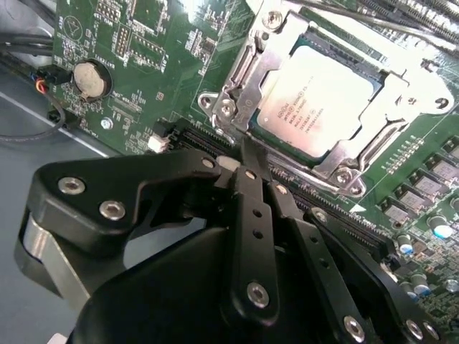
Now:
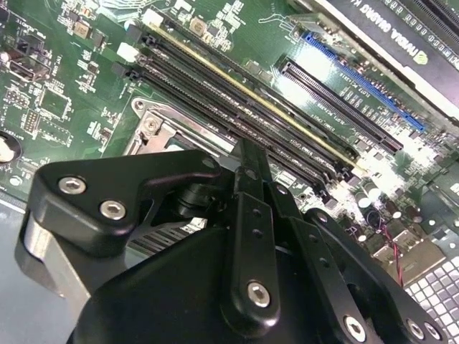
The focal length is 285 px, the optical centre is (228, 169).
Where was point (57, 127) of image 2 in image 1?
[150, 46]
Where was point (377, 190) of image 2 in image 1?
out of view
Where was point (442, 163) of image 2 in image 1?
out of view
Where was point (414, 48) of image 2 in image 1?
out of view
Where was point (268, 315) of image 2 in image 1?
on the gripper
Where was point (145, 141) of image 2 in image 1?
[260, 51]
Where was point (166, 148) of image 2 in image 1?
[291, 55]
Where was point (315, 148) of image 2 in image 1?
out of view
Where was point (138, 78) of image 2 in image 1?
out of view
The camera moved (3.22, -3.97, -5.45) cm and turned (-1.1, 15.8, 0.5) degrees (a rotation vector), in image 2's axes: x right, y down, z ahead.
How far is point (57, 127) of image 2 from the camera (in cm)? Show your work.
Match in image 1: (150, 46)
Lens distortion: small
Corrected for the turn = (150, 46) rotated by (1.1, -15.8, -0.5) degrees = (53, 24)
Parallax in y = 24 - 127 = -103 px
Pixels from centre = 24 - 169 = -145 px
Depth = (focal length * move down - pixels from centre * move ahead) / parallax = (285 * (-3.97) - (-145) * (-5.45)) / (-103) = (-1131.45 - 790.25) / (-103) = -1921.7 / (-103) = 18.7 cm
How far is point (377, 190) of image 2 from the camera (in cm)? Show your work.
Match in image 1: out of view, so can't triangulate
Estimated depth ~ 19.0 cm
